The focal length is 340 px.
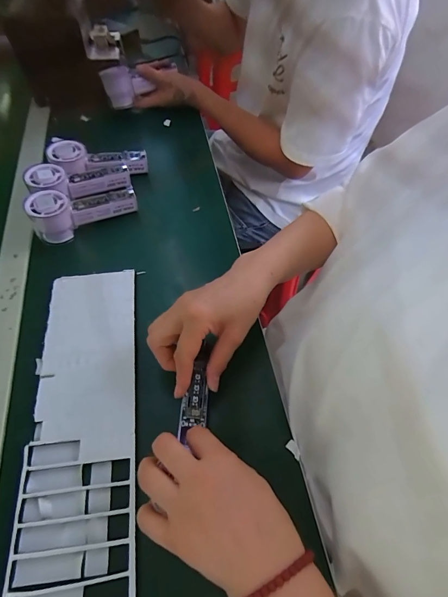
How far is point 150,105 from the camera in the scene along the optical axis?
2.259ft

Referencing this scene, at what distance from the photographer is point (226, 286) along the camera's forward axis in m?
0.348

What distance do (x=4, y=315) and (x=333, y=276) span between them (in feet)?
1.340

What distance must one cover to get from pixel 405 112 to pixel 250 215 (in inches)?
20.57

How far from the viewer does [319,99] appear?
52.2 cm

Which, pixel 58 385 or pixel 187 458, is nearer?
pixel 187 458

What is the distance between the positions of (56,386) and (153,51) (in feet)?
2.799

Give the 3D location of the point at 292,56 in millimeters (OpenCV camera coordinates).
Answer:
(109, -385, 542)

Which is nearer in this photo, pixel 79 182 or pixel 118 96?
pixel 79 182

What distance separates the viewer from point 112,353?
1.325 ft

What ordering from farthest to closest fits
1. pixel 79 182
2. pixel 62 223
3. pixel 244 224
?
pixel 244 224 → pixel 79 182 → pixel 62 223

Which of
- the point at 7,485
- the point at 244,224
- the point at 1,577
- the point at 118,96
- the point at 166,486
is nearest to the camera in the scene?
the point at 166,486

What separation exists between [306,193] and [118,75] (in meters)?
0.438

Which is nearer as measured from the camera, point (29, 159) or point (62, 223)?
point (62, 223)

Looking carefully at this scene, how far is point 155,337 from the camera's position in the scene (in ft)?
1.108

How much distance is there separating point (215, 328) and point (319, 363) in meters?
0.101

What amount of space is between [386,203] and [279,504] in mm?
269

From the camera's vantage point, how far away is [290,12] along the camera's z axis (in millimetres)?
531

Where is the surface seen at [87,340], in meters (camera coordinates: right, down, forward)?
(-0.165, 0.051, 0.411)

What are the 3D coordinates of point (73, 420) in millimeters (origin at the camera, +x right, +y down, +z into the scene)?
(-160, 130, 363)

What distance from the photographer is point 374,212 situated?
323mm

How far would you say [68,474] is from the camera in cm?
33.7

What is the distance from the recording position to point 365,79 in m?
0.502
